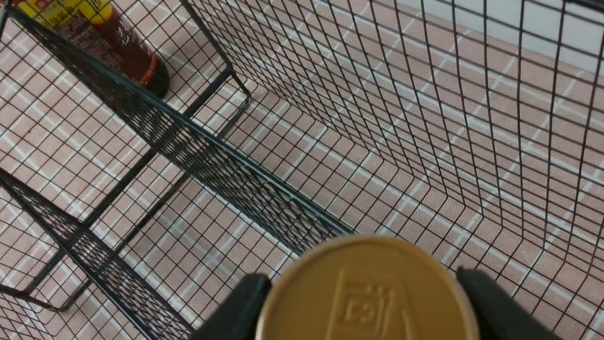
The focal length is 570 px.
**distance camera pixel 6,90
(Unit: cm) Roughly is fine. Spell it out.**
sixty-six centimetres

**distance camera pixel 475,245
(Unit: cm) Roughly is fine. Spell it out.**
thirty-eight centimetres

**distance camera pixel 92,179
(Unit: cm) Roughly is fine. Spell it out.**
fifty-five centimetres

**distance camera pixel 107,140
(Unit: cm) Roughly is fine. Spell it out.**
fifty-seven centimetres

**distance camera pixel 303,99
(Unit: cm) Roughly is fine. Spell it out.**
fifty-one centimetres

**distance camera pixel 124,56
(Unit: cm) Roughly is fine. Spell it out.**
fifty-one centimetres

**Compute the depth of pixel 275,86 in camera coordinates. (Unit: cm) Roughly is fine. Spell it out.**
fifty-two centimetres

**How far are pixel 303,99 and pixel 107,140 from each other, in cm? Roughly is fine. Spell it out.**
twenty centimetres

